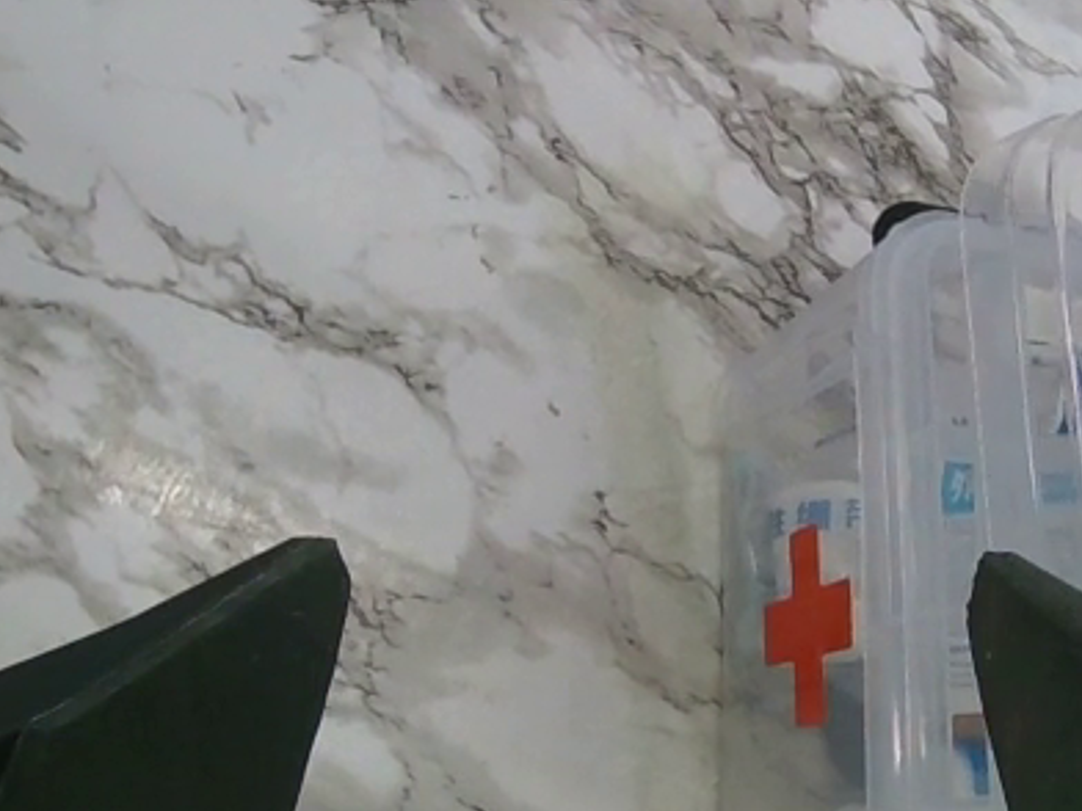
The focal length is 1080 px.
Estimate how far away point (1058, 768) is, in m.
0.113
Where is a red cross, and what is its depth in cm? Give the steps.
Location: (810, 622)
Opposite edges: (808, 528), (808, 726)
Size in the image = 726 - 528 = 198 px
True size ~ 5.6 cm
Depth = focal length * true size / size in the image = 1080 * 5.6 / 198 = 30.5 cm
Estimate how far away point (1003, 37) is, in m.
0.481
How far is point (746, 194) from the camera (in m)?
0.412
